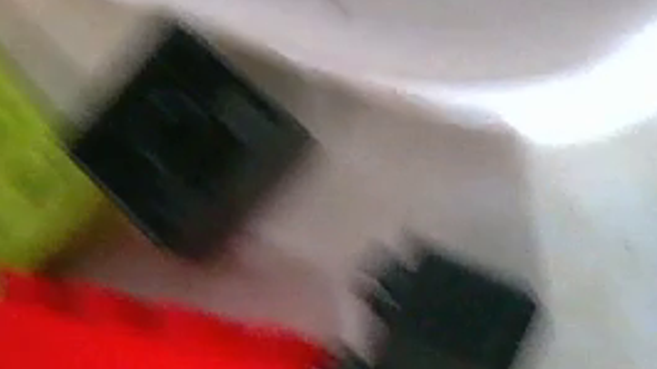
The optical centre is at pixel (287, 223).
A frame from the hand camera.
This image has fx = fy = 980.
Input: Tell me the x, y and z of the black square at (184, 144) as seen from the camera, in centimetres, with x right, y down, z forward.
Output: (-1.8, -1.4, 16.8)
